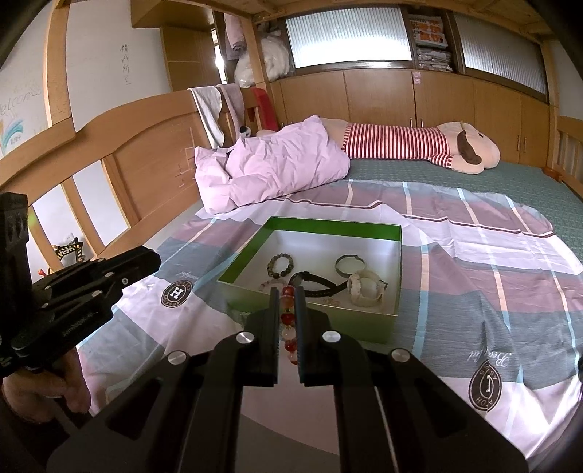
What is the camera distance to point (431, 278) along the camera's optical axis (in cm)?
34.1

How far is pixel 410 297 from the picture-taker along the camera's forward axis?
0.324 meters

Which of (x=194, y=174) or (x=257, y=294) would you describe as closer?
(x=257, y=294)

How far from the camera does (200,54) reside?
181.0cm

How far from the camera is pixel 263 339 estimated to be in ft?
0.262

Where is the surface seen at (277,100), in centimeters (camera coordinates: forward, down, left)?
(117.9, -82.9, 6.2)

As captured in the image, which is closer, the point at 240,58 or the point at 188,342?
the point at 188,342

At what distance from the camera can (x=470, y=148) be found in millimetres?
667

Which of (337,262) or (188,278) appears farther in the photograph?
(188,278)

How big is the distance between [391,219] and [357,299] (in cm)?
26.5

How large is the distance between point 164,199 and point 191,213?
13.3cm

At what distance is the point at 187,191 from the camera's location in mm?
739

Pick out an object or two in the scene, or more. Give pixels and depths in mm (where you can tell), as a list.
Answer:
- crumpled pale pink pillow (269, 167): 706 mm
- red-and-white striped shirt (418, 145): 834 mm
- dark beaded bracelet (279, 264)
- white wall (120, 50)
- open green cardboard box (313, 224): 452 mm
- thin metal bangle (349, 263)

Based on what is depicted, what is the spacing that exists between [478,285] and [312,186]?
585 millimetres

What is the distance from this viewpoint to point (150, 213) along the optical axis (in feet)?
1.997

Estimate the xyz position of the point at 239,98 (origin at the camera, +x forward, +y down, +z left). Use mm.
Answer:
(890, -650, 227)

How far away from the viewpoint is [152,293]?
440mm

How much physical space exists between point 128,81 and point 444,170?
234.8cm
